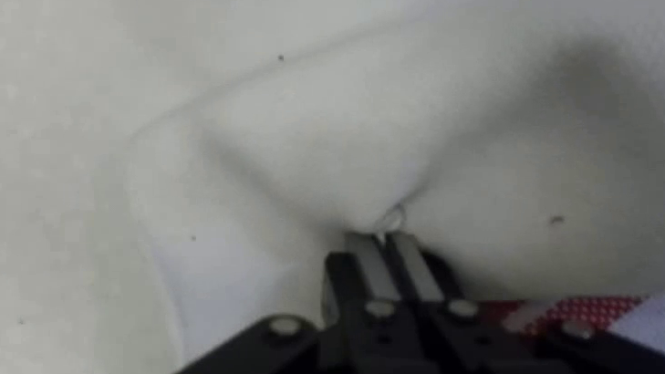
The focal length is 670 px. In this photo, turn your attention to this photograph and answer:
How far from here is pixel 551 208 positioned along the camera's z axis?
0.16 meters

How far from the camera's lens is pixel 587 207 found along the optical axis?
0.15m

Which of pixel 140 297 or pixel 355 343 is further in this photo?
pixel 140 297

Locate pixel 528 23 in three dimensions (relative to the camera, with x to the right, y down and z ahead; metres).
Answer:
(0.040, -0.034, 0.145)

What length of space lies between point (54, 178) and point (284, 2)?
0.251 ft

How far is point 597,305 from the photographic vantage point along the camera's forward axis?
173mm

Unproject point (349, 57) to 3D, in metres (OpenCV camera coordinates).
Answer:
(0.004, -0.030, 0.159)

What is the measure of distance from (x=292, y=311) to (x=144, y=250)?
43 millimetres

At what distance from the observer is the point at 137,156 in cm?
17.0

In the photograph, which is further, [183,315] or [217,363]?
[183,315]

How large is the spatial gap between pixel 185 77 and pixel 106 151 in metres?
0.03

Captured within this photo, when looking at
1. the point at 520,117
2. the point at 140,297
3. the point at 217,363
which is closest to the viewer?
the point at 217,363

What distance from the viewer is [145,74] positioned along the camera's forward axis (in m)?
0.17

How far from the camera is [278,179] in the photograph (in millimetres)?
164

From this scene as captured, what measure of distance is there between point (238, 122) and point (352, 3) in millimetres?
42

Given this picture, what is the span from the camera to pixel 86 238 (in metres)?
0.17

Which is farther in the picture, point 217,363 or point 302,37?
point 302,37

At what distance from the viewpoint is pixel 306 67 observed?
6.36 inches

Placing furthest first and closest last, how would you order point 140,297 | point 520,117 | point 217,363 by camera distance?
point 140,297, point 520,117, point 217,363

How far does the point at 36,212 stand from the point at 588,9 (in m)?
0.14

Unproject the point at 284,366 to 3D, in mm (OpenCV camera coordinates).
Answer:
(-8, 30, 109)

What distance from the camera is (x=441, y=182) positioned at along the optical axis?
16.2cm
